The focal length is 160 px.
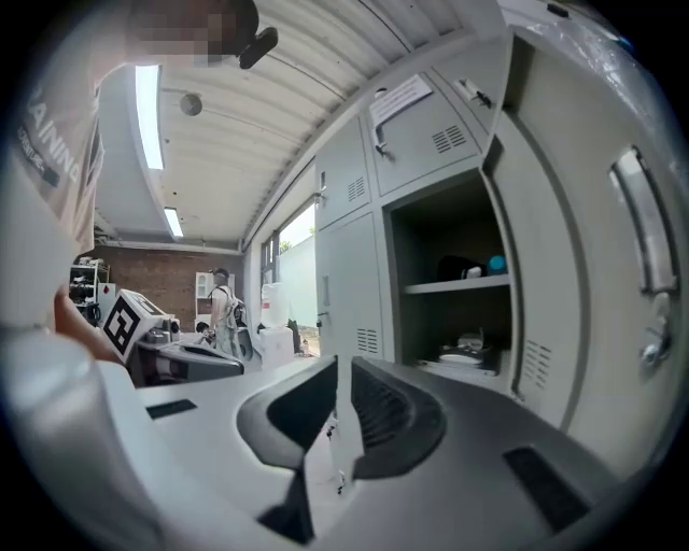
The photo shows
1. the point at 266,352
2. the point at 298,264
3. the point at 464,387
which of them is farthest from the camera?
the point at 298,264

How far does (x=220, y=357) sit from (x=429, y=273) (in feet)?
1.949

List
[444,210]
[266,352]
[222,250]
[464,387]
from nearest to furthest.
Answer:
1. [464,387]
2. [444,210]
3. [266,352]
4. [222,250]

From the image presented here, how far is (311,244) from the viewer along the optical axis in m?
2.119

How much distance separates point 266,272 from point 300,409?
151.10 inches

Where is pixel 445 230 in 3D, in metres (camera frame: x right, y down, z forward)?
(0.374, -0.173, 0.548)

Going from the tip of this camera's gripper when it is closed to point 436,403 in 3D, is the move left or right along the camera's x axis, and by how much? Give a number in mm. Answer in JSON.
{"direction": "right", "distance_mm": 43}

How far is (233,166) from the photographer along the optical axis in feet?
5.375

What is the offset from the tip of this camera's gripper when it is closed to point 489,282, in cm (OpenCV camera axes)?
(29.0, -4.1, 15.4)

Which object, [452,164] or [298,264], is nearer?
[452,164]

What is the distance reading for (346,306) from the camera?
1.583ft

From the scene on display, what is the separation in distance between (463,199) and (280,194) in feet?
8.021

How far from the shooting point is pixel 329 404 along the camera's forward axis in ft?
0.296

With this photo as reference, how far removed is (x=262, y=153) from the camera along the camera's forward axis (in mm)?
1571

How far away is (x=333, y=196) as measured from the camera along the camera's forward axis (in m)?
0.557

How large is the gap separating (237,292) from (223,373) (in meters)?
4.645

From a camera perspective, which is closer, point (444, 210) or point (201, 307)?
point (444, 210)

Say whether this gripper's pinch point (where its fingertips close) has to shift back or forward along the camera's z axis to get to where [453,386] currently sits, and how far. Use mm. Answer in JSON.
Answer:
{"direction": "back", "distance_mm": 47}

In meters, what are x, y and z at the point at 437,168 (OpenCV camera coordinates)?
(0.200, -0.237, 0.290)

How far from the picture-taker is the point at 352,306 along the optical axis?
1.521 feet

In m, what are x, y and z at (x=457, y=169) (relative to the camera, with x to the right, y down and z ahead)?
(0.227, -0.220, 0.259)

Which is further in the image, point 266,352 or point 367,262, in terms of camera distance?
point 266,352

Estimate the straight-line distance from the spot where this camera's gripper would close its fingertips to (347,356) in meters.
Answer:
0.411

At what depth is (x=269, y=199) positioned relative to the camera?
2.299 meters

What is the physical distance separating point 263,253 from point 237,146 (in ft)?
8.477

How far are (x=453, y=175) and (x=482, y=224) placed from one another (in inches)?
12.56

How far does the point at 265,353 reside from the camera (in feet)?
4.512
